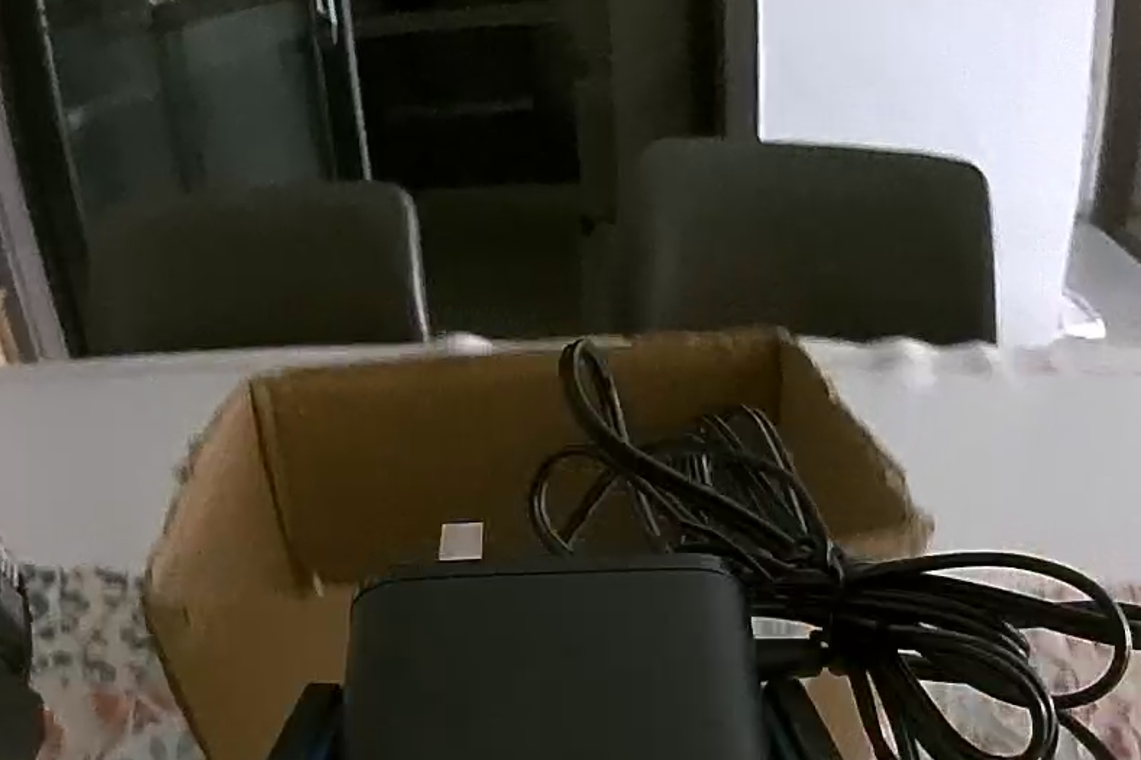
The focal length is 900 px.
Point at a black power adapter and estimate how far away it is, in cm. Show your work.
Location: (582, 707)
Edge pixels: (339, 750), (766, 735)
Apparent size = √((766 - 339)² + (750 - 735)²) = 427 px
Real size ≈ 5.1 cm
Distance from the camera = focal length × real size / apparent size = 900 × 5.1 / 427 = 10.7 cm
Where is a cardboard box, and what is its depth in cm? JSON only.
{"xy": [325, 478], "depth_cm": 38.0}
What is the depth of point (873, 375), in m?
0.65
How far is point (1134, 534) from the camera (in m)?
0.47
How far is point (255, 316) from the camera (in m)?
0.79
